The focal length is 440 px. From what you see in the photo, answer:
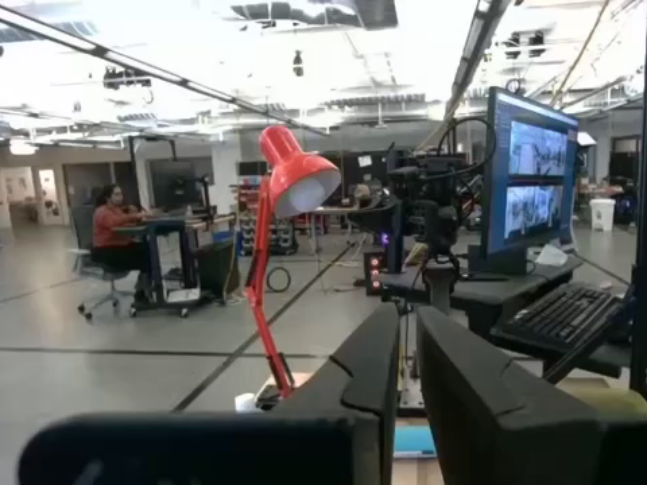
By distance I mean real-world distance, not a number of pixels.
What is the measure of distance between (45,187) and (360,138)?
3715 mm

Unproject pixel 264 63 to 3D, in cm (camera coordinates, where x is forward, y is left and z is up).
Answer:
(458.5, 59.3, 184.1)

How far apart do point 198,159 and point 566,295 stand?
177.78 inches

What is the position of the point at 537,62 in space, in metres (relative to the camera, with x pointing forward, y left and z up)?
(4.087, -2.094, 1.767)

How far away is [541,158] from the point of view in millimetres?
1196

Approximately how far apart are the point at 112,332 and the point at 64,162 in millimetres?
3047

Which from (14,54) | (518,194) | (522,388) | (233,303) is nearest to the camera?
(522,388)

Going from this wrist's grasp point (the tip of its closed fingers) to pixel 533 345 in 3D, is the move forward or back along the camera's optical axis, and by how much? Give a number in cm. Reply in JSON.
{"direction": "forward", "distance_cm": 81.4}

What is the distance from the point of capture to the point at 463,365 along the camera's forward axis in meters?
0.071

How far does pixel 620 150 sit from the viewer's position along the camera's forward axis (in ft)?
13.774

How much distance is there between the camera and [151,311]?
3531mm

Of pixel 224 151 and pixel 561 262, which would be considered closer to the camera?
pixel 561 262

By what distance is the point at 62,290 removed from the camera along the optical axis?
4.163 meters

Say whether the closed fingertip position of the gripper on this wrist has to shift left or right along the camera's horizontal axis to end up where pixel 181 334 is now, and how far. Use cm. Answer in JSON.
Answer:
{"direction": "left", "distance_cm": 96.8}

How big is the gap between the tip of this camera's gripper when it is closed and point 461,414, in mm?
39

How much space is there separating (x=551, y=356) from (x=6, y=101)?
5841mm

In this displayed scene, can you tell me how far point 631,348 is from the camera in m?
0.727

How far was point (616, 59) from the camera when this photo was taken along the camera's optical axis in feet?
12.539

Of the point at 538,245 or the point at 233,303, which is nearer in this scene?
the point at 538,245

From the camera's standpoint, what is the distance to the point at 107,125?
5.138 metres

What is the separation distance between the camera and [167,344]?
2918 mm

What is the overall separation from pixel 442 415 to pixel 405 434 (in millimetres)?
637

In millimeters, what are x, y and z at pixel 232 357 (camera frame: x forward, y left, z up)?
(2689, 541, -696)

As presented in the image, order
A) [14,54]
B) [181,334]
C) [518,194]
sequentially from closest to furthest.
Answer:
1. [518,194]
2. [181,334]
3. [14,54]

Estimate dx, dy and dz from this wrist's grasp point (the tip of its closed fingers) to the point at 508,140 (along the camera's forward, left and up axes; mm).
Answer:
(926, -435, 271)

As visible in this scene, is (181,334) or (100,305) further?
(100,305)

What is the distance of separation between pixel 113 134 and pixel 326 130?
2.404 m
